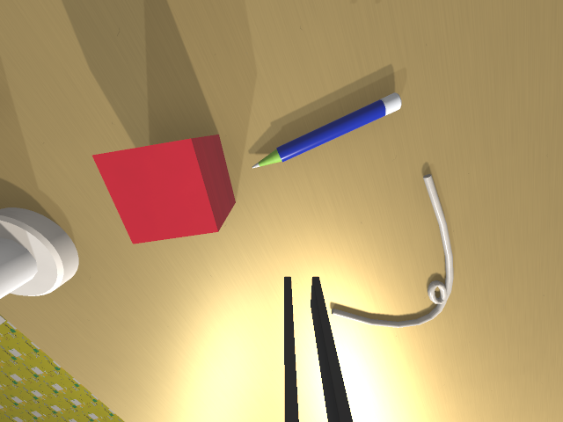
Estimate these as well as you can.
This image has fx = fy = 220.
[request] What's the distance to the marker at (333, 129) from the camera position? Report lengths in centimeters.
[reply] 16.9 cm.
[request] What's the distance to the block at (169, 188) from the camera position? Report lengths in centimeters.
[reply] 13.7 cm.
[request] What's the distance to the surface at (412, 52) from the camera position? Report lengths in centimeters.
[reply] 16.2 cm.
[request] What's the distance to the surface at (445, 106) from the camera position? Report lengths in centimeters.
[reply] 17.5 cm.
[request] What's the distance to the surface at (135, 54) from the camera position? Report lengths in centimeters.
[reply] 16.2 cm.
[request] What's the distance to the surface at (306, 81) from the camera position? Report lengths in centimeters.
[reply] 16.9 cm.
